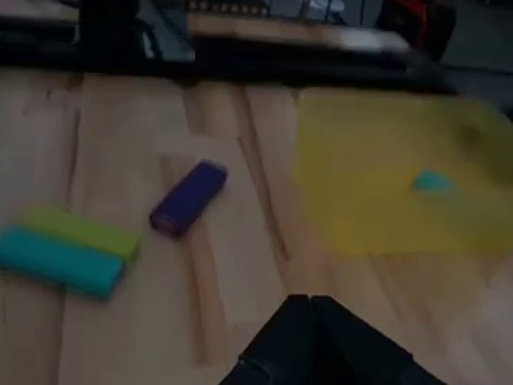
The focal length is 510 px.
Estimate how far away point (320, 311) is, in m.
0.096
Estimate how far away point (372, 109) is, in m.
0.427
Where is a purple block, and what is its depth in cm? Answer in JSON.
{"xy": [175, 213], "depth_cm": 34.4}
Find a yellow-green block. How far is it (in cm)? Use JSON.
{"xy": [45, 221], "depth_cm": 31.3}
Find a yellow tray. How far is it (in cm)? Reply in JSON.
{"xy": [428, 177], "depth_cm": 42.6}
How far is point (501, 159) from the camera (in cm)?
42.4
